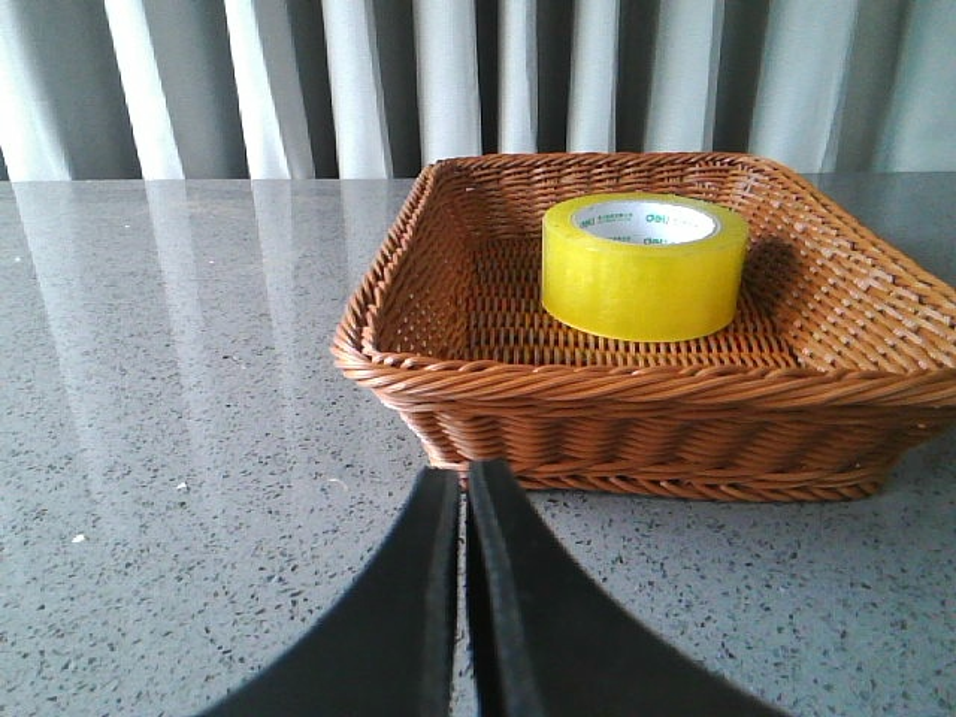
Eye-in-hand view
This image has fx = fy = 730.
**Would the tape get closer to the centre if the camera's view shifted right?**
yes

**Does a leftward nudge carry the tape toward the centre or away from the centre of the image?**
toward the centre

